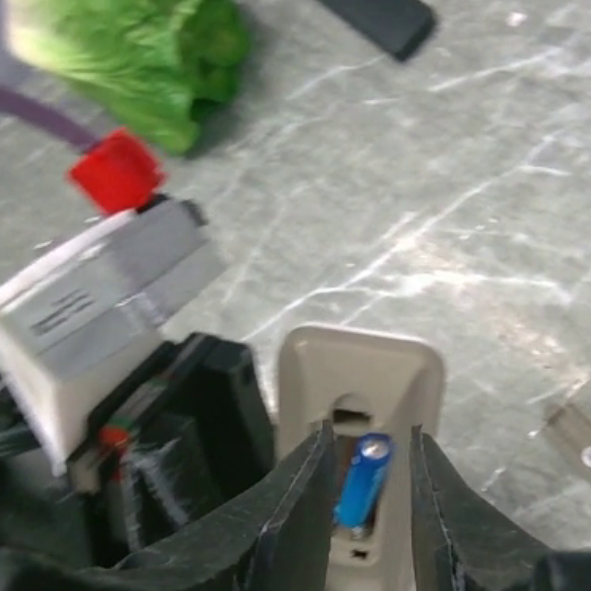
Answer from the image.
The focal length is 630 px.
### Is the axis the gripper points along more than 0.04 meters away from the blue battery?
No

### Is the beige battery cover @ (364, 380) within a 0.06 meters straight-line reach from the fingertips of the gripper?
Yes

